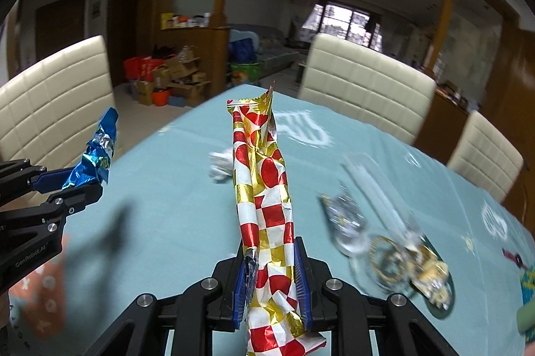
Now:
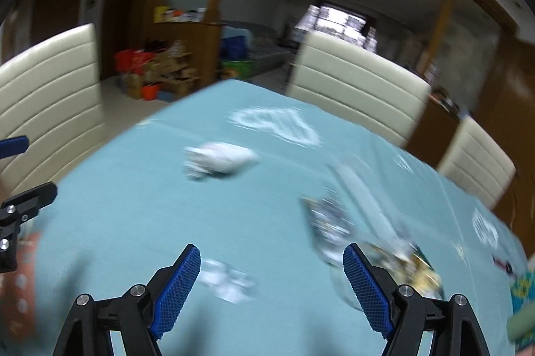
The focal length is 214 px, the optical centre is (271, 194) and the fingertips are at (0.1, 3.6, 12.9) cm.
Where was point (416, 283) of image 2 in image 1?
[425, 272]
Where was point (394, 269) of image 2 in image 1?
[404, 259]
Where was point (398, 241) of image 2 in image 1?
[408, 234]
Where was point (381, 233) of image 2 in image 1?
[391, 226]
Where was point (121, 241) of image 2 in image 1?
[151, 240]
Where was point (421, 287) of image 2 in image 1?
[430, 275]
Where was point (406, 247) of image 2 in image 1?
[415, 239]
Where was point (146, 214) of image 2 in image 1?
[174, 215]
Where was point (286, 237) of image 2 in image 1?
[306, 231]
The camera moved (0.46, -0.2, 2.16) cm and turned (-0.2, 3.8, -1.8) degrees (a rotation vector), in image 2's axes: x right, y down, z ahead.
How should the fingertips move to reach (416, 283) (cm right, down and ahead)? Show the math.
Same point in image 1: (425, 272)
Lens distortion: too large to triangulate
Depth by eye ≈ 18.2 cm
Right of the camera ≈ 16.3 cm
Down from the camera ≈ 10.0 cm
From the fingertips = (right, down, depth) - fingertips = (16.3, 10.0, 18.2) - (0.1, 3.6, 12.9) = (16.2, 6.4, 5.3) cm
Between the fingers? no
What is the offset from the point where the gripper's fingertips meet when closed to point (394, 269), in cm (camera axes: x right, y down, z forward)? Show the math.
Same point in image 1: (404, 259)
Lens distortion: too large to triangulate
Depth by eye ≈ 20.4 cm
Right of the camera ≈ 14.2 cm
Down from the camera ≈ 8.6 cm
From the fingertips = (right, down, depth) - fingertips = (14.2, 8.6, 20.4) - (0.1, 3.6, 12.9) = (14.1, 5.0, 7.5) cm
Between the fingers? no
